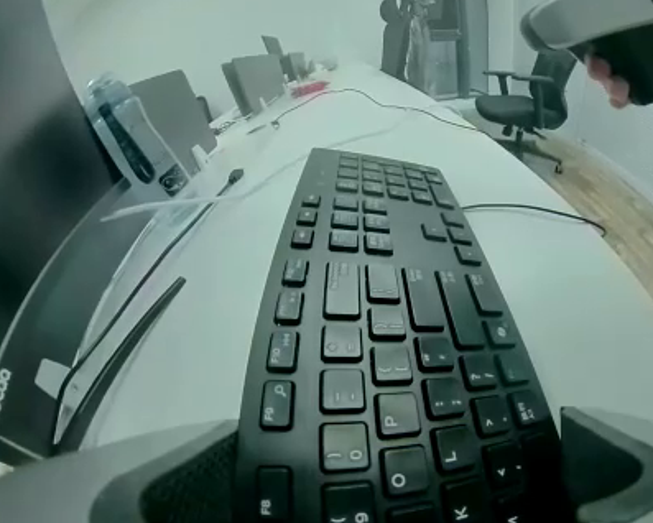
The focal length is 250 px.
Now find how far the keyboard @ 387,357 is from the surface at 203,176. 61.2 cm
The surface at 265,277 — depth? 22.3 cm
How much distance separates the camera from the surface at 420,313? 10.2 cm
